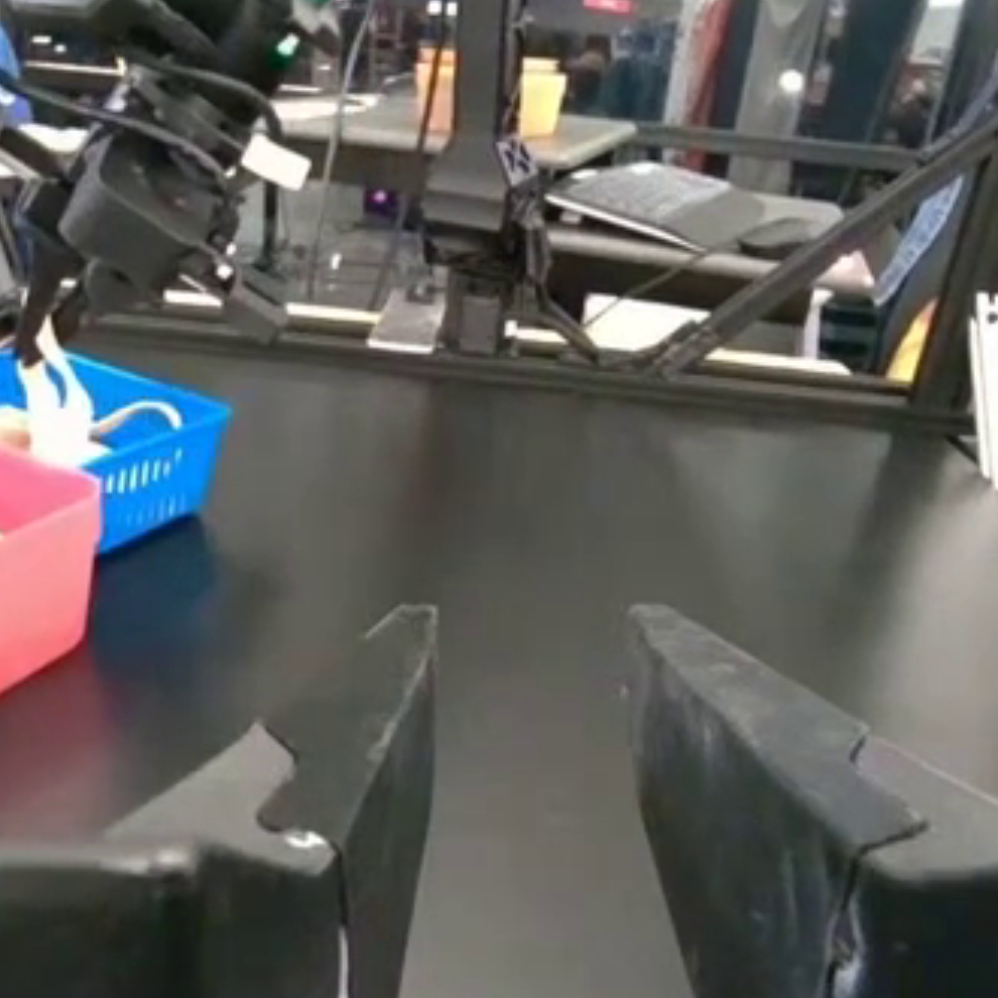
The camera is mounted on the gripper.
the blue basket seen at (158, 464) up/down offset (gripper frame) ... Down 99 mm.
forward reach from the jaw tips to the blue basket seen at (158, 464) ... 350 mm.
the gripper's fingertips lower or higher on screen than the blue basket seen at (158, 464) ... Lower.
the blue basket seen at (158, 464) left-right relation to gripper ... Left.
